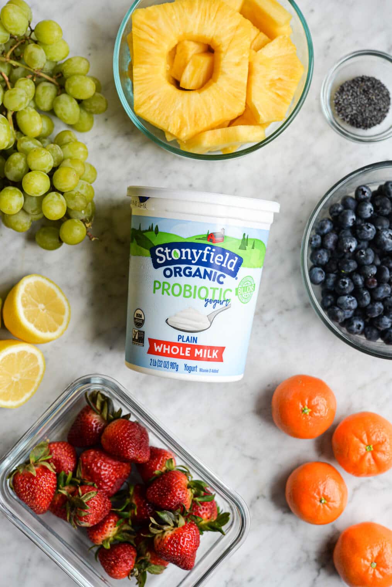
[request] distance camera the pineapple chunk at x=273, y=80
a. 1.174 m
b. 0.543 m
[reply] b
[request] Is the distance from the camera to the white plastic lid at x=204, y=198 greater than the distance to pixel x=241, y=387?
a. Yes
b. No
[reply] b
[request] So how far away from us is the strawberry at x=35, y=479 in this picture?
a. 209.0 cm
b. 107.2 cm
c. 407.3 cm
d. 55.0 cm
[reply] d
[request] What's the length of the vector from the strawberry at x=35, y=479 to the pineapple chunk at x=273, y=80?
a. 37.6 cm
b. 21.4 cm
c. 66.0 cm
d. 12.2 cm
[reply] a
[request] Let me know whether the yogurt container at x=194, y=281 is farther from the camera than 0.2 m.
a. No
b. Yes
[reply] b
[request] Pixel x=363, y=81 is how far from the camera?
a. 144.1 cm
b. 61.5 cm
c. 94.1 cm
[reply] b
